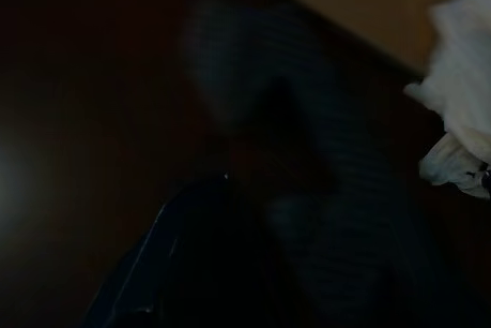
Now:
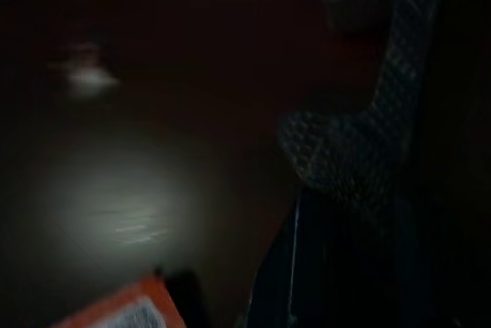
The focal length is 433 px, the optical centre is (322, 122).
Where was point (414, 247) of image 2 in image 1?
on the gripper
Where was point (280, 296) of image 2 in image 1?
on the gripper
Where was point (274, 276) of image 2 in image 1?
on the gripper
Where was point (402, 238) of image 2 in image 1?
on the gripper
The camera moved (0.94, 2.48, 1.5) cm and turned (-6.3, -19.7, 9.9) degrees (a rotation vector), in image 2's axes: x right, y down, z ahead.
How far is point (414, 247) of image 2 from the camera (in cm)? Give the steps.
Same point in image 1: it moves with the camera, so can't triangulate
Depth ≈ 7.8 cm
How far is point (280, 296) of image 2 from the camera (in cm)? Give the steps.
Same point in image 1: it moves with the camera, so can't triangulate
Depth ≈ 7.1 cm
